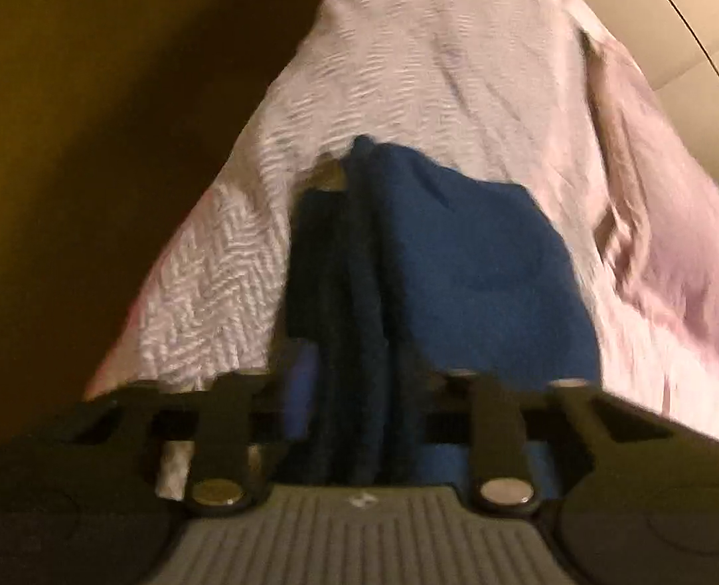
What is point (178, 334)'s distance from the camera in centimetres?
21.7

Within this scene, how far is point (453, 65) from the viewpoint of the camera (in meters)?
0.421

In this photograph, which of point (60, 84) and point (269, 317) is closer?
point (269, 317)

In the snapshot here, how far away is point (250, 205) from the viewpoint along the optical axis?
0.267 meters

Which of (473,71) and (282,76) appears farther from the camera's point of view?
(473,71)

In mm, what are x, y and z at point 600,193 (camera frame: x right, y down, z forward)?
(313, -123, 583)

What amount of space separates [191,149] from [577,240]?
2.497 ft

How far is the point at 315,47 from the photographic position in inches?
13.64

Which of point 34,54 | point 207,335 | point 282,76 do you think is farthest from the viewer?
point 34,54

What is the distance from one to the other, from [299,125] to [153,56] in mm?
866

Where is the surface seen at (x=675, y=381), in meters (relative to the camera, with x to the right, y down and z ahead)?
(0.449, 0.140, 0.601)

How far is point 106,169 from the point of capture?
818 mm

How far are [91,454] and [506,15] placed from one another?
61.7cm

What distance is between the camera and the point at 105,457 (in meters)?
0.067

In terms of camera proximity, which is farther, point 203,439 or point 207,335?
point 207,335

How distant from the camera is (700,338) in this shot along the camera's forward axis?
0.680 metres

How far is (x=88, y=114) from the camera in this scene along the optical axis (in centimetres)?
82.3

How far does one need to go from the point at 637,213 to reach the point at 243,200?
50.6 centimetres

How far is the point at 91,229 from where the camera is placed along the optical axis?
0.774 m

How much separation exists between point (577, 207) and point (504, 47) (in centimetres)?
19.8

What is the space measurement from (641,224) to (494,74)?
10.59 inches

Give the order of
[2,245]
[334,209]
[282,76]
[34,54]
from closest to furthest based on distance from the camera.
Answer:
[334,209], [282,76], [2,245], [34,54]

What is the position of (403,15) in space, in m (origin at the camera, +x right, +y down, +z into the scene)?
(0.041, -0.255, 0.409)
